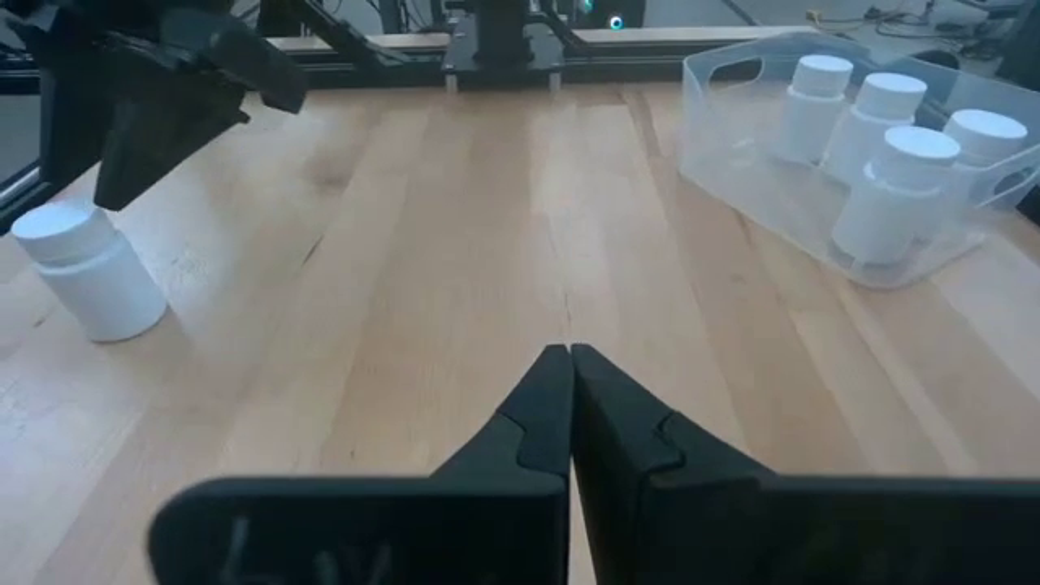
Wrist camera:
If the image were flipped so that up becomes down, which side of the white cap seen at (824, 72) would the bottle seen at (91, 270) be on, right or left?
Left.
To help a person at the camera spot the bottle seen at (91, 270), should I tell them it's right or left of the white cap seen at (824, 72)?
Left.
